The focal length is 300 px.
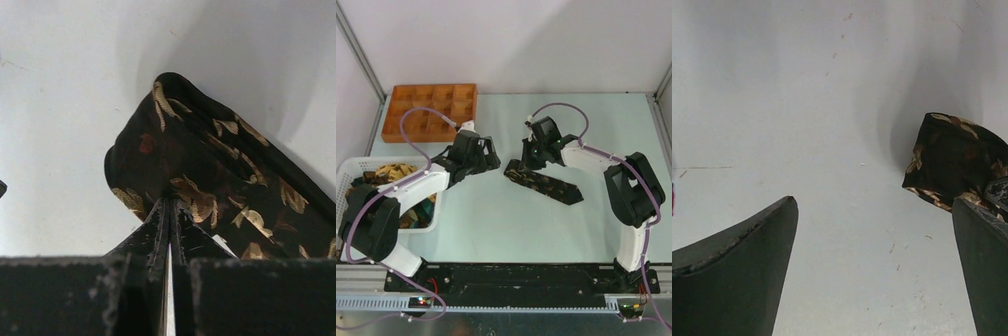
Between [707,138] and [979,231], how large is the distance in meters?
0.174

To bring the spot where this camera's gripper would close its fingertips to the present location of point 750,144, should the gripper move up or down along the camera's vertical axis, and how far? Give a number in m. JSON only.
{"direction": "up", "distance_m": 0.034}

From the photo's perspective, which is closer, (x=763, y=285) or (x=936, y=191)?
(x=763, y=285)

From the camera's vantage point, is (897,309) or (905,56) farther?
(897,309)

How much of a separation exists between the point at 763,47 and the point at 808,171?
0.089 meters

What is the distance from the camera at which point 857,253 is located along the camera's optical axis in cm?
24.2

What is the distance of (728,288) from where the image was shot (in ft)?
0.285

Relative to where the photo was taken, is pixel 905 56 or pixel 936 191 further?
pixel 905 56

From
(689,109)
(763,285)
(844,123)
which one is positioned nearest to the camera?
(763,285)

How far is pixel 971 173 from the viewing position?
0.652 feet

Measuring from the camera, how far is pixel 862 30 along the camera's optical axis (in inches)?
8.80

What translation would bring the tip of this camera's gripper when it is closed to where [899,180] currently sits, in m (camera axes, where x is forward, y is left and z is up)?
(0.097, -0.034, 0.008)

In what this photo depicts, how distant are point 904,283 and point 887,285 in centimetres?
1.6

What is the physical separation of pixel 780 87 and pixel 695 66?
0.052m

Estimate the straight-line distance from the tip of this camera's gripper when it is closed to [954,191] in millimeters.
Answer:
80

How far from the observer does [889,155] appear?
240mm

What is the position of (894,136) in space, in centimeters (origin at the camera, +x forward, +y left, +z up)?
(24.0, -4.5, 2.5)

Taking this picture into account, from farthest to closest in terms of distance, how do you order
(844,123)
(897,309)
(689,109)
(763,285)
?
(897,309), (844,123), (689,109), (763,285)

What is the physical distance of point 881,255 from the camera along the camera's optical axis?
0.248m

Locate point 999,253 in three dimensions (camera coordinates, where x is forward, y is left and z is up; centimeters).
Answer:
(8.8, -5.0, -2.7)

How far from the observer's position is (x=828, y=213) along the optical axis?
0.762 ft

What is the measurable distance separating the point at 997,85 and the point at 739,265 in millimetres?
264

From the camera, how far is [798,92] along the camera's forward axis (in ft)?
0.711

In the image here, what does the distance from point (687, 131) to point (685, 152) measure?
14 millimetres

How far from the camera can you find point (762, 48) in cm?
20.8

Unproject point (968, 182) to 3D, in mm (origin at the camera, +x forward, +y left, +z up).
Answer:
(198, -89, -10)

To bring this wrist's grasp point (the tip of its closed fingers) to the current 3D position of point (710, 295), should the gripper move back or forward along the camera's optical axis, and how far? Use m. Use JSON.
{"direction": "back", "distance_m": 0.070}
